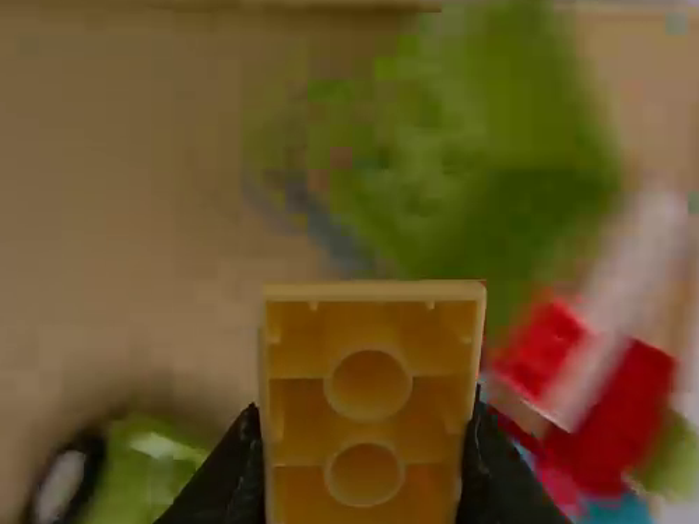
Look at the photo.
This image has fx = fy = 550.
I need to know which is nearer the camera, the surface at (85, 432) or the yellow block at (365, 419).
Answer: The yellow block at (365, 419).
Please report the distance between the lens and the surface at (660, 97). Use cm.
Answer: Around 18.9 centimetres.
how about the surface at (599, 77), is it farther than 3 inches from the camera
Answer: Yes.
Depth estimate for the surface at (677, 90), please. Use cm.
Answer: Around 19.2 centimetres.
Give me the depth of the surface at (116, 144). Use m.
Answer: Around 0.121 metres.
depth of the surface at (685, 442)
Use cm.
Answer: Around 23.3 centimetres.
